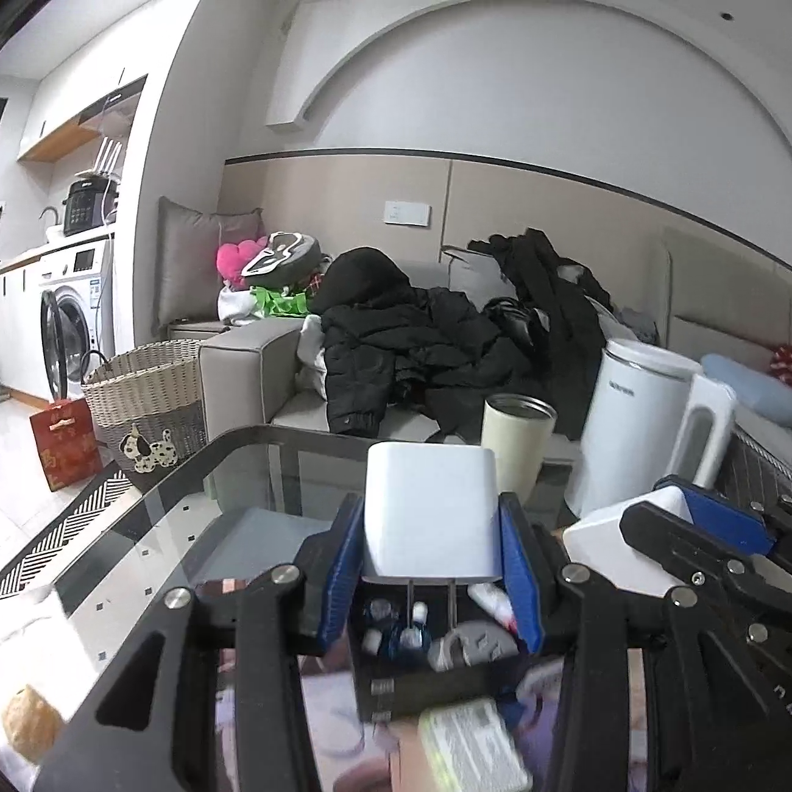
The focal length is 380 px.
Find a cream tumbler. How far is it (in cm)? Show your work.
Pixel: (516, 441)
Opposite edges: (481, 434), (544, 455)
Size in pixels = √((544 - 481)² + (455 - 434)²) = 66 px
True size ≈ 7.6 cm
Depth = focal length · true size / size in pixels = 380 · 7.6 / 66 = 43.8 cm
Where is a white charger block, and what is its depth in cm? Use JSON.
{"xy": [431, 509], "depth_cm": 10.3}
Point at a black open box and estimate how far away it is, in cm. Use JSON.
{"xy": [428, 677], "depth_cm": 16.1}
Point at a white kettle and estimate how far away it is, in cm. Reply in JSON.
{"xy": [647, 427], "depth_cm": 36.4}
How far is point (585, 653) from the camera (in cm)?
5.2
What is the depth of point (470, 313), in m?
0.983
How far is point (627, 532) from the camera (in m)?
0.117
